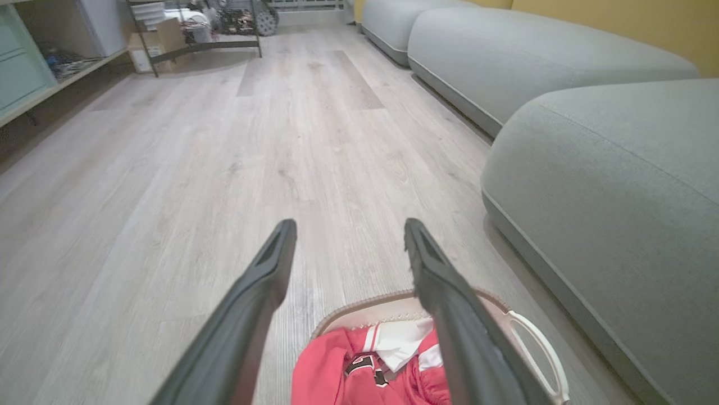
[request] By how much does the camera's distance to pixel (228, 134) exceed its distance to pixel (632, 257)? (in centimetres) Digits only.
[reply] 77.5
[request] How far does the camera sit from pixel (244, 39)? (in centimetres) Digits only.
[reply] 262.6
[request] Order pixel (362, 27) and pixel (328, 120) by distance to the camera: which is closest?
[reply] pixel (328, 120)
